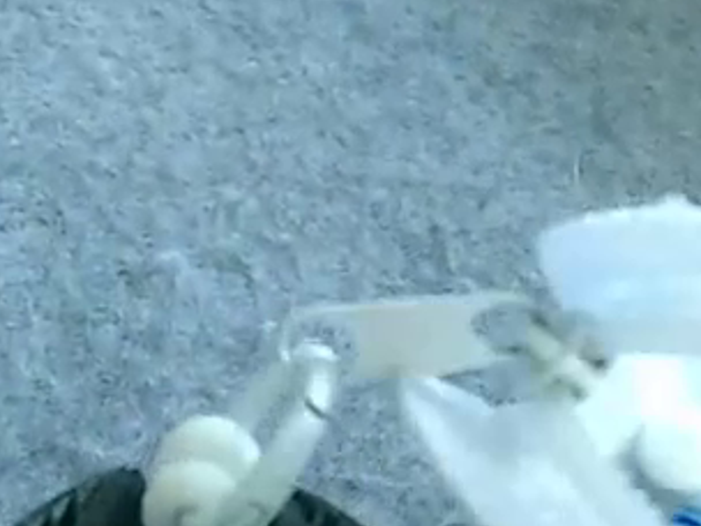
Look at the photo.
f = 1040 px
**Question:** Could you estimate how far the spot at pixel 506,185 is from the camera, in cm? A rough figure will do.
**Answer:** 30 cm or so.

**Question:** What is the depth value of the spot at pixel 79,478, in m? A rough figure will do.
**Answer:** Around 0.22 m.

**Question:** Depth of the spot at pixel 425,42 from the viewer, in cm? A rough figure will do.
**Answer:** Depth: 33 cm.

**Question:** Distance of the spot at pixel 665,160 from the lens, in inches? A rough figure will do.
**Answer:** Somewhere near 13 in.

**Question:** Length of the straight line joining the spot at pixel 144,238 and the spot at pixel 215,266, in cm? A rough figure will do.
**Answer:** Around 2 cm, point to point.

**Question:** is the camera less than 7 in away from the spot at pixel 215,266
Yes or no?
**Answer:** no

